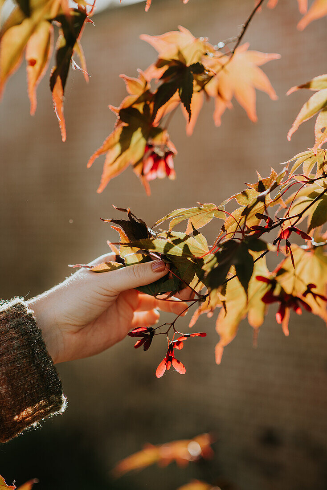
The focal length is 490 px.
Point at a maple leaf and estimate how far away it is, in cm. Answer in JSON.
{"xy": [64, 59], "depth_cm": 32.2}
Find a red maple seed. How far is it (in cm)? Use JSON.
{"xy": [171, 355], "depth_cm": 37.6}
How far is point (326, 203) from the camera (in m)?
0.372
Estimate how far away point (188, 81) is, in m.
0.390
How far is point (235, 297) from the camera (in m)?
0.463
